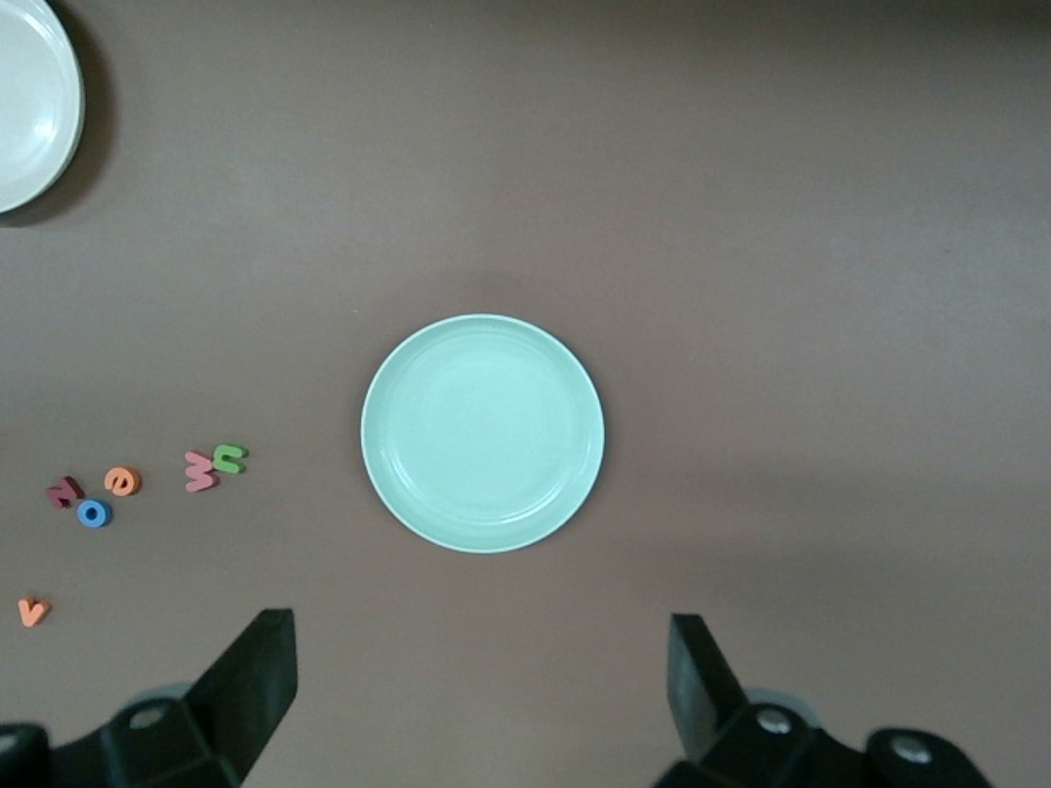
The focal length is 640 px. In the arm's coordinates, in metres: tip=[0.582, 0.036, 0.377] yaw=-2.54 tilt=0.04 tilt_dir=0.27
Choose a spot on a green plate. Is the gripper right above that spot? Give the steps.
Green plate: pixel (485, 430)
Spot straight below the gripper: (530, 422)
Gap right in the image: about -0.038 m
Gap up in the image: about -0.008 m
Image right, in the arm's axes = (cos(yaw), sin(yaw)) = (cos(-2.54), sin(-2.54)) = (-0.824, -0.566)
Image up, in the arm's axes = (-sin(yaw), cos(yaw)) = (0.566, -0.824)
Move = gap right * image right + gap up * image up = -0.038 * (-0.824, -0.566) + (-0.008) * (0.566, -0.824) = (0.027, 0.028) m
New position = tip + move = (0.582, 0.036) + (0.027, 0.028) = (0.609, 0.064) m
Length of the move = sqrt(0.027^2 + 0.028^2) = 0.039 m
Lined up (within 0.02 m)? 0.039 >= 0.02, so no
